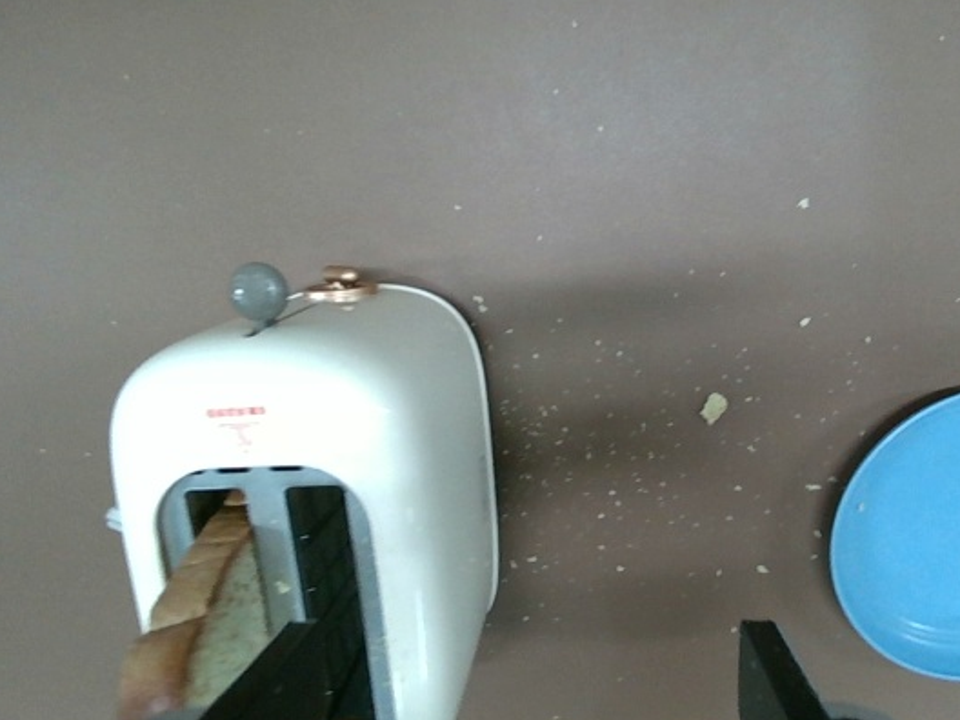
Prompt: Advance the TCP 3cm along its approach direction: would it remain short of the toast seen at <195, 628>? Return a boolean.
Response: True

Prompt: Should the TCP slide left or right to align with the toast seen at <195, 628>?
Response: left

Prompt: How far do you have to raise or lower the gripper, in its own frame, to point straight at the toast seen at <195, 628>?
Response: Down 3.4cm

